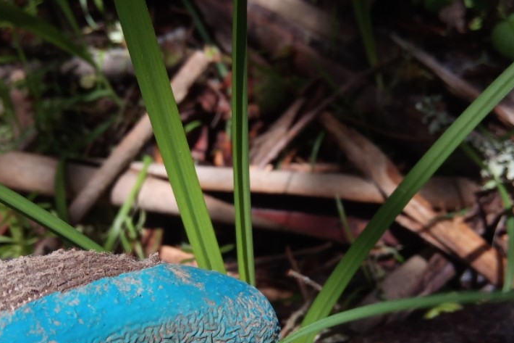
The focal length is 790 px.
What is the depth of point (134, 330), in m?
0.192
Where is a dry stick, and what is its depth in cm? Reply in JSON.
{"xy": [327, 186], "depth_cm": 31.1}
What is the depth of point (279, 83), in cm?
33.9
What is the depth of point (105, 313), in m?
0.190
